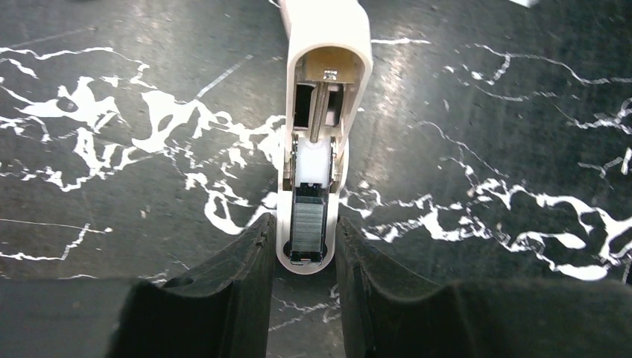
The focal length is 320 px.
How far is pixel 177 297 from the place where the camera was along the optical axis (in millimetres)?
32

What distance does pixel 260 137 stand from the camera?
0.482ft

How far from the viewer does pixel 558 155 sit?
0.512ft

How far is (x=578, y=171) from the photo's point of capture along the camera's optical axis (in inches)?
6.20

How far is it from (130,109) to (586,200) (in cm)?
22.3

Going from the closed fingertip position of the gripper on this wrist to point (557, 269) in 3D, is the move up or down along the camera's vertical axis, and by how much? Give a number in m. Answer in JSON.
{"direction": "down", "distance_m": 0.027}

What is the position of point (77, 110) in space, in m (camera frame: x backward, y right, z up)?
(-0.141, -0.103, 0.032)

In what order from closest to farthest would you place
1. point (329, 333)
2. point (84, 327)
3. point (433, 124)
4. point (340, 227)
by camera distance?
1. point (84, 327)
2. point (329, 333)
3. point (340, 227)
4. point (433, 124)

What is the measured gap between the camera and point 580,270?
16.3 cm

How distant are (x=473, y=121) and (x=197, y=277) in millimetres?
138

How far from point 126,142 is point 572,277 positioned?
0.748 ft

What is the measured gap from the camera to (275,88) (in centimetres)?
14.5

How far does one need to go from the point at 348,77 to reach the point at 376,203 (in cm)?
7.0

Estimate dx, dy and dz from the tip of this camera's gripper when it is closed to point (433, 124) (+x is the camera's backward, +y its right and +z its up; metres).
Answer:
(-0.002, 0.060, 0.045)

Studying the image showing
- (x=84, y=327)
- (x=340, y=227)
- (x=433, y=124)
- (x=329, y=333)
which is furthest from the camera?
(x=433, y=124)

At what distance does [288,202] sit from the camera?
0.135 m

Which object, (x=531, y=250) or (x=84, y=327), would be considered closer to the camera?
(x=84, y=327)

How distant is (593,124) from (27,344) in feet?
0.694

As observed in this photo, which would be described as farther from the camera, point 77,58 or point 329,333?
point 77,58

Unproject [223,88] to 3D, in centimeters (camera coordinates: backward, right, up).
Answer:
(-14.4, -3.9, 4.2)

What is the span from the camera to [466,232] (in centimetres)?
15.8

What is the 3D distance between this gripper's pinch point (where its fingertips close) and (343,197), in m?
0.021

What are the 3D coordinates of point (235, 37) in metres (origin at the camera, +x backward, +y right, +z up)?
(-0.142, -0.033, 0.064)

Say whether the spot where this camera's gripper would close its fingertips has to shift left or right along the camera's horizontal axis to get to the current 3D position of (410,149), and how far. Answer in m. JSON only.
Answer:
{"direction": "right", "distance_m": 0.049}

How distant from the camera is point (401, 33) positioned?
0.478ft

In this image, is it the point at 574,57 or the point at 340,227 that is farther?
the point at 574,57

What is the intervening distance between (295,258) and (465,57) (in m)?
0.120
